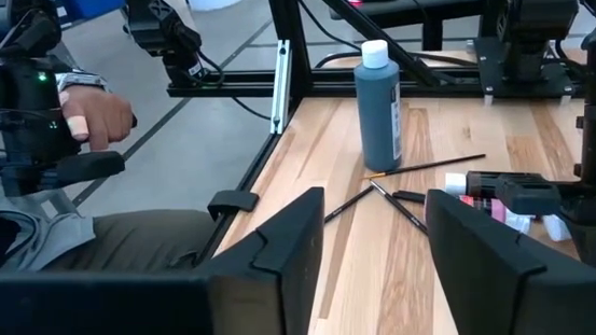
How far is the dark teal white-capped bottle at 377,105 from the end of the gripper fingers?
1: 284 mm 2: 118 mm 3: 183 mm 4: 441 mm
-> 1
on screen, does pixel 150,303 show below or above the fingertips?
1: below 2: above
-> 1
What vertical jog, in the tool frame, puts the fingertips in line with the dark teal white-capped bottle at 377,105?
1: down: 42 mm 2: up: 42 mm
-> 1
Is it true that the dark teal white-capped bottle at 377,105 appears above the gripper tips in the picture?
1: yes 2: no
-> 1
